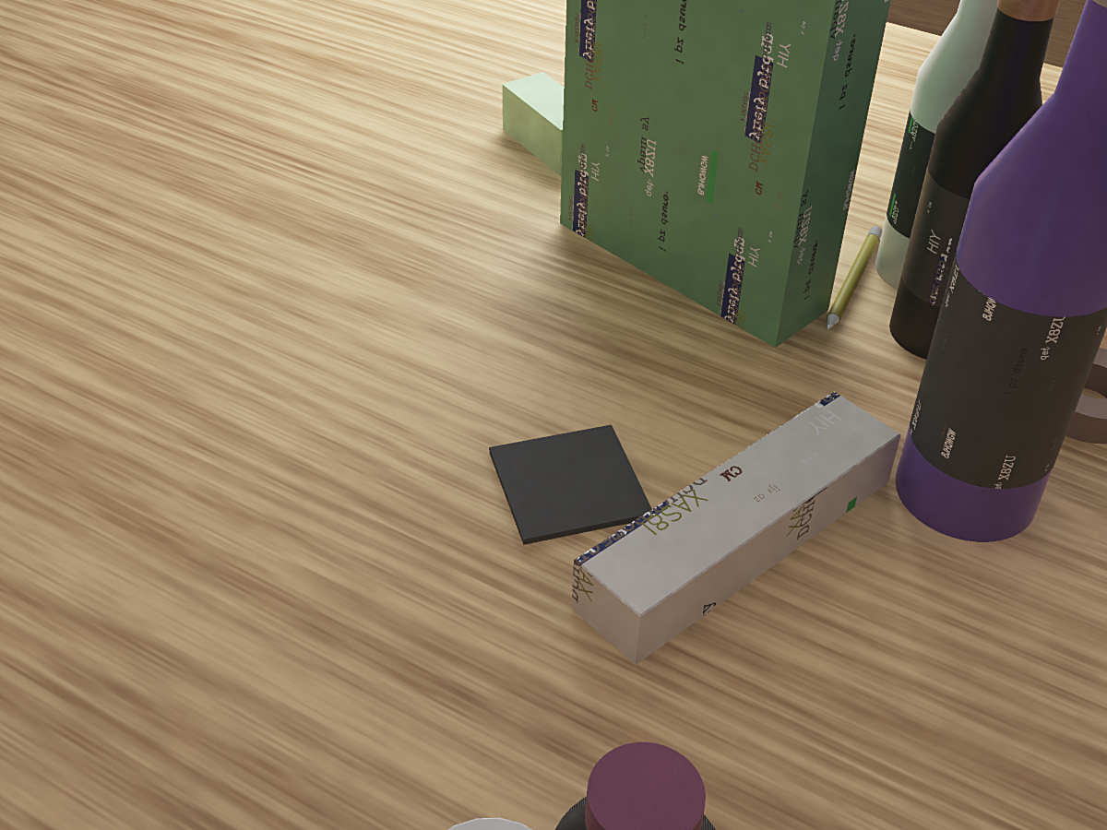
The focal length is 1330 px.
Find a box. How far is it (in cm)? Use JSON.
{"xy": [731, 526], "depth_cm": 65.5}
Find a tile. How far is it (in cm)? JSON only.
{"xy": [568, 483], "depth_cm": 72.1}
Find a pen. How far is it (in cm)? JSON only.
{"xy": [853, 277], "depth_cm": 86.0}
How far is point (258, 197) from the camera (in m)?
0.929
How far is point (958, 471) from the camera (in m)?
0.676
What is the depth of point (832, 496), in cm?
69.0
